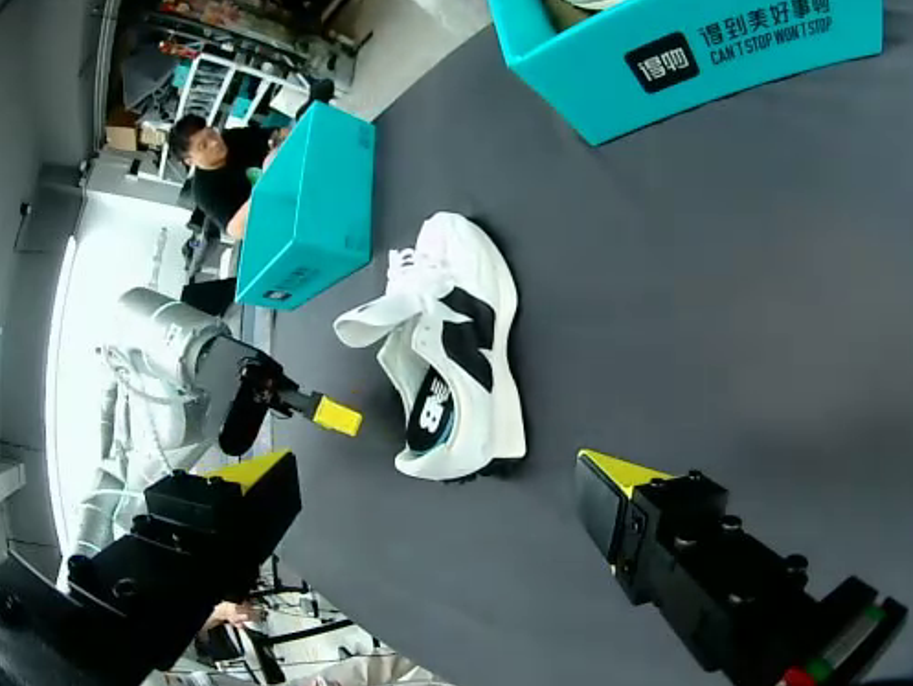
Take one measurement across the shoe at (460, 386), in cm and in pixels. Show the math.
Actual size ~ 24.0 cm
Edges: (400, 250), (493, 460)
Size in pixels = sqrt((493 - 400)**2 + (460 - 250)**2) = 230 px
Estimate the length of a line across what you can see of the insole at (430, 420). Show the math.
Actual size ~ 6.9 cm
Edges: (421, 451), (444, 381)
Size in pixels = sqrt((444 - 421)**2 + (451 - 381)**2) = 74 px
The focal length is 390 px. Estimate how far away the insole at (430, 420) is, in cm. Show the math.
Distance from the camera = focal length * actual size / size in pixels = 390 * 6.9 / 74 = 36.4 cm
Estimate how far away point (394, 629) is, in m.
0.460
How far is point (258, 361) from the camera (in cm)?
33.9
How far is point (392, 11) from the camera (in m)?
2.630
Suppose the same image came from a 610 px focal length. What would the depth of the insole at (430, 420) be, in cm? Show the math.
Distance from the camera = focal length * actual size / size in pixels = 610 * 6.9 / 74 = 56.9 cm
